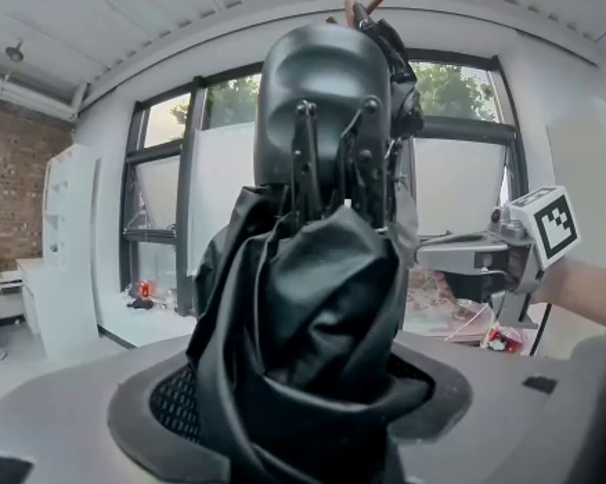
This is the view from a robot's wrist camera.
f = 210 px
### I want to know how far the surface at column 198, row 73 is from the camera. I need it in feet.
Looks like 4.9 feet.

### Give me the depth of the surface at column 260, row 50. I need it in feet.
Depth: 4.2 feet.

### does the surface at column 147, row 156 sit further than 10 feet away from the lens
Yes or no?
no

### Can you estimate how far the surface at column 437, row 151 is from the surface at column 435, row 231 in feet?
1.9 feet

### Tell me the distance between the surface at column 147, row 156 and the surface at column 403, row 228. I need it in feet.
roughly 7.9 feet

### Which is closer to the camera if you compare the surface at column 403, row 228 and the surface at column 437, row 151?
That would be the surface at column 403, row 228.

